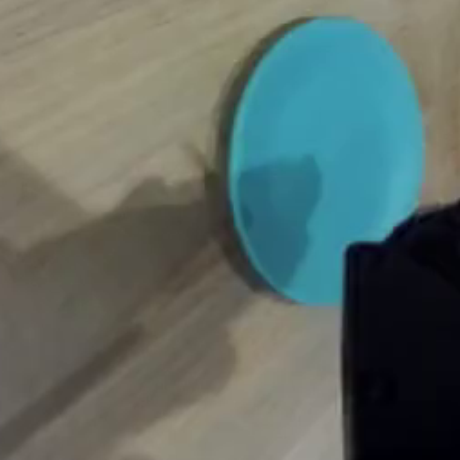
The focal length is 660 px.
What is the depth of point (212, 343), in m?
0.23
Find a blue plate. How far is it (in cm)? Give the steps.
Position in the image: (325, 163)
Edges: (325, 19), (325, 303)
Size in the image = 303 − 19 = 284 px
Real size ≈ 11.5 cm
Distance = focal length × real size / size in the image = 660 × 11.5 / 284 = 26.7 cm
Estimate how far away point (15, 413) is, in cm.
18.3
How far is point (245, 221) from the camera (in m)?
0.23
